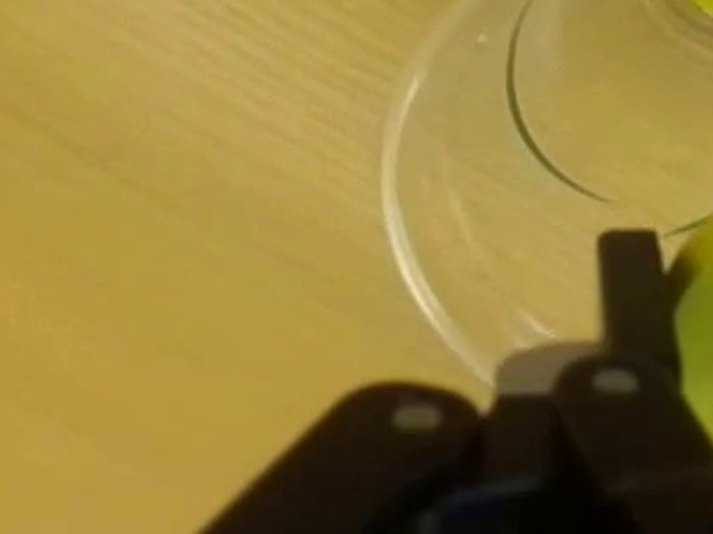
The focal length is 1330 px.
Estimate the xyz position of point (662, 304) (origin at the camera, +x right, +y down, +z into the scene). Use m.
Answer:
(0.033, 0.004, 0.144)

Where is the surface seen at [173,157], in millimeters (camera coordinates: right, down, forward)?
(-48, -30, 367)

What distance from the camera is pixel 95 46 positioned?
354 millimetres

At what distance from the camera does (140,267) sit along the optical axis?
0.397m

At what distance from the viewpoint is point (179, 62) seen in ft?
1.138

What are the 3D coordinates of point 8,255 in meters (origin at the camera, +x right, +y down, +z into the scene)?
(-0.100, -0.005, 0.412)

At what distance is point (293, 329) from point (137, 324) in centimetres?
5.0

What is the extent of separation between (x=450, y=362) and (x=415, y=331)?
1.3cm

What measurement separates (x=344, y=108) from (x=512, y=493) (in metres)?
0.227

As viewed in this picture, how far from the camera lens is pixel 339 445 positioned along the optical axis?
11.8cm

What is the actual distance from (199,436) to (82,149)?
0.104m

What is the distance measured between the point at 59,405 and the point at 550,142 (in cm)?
19.9

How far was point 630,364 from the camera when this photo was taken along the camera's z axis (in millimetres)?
127

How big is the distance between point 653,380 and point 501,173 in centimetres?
21.0

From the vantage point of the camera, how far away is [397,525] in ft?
0.359

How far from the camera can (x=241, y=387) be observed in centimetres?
41.3

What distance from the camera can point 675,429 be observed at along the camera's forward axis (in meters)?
0.117

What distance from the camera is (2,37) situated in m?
0.362
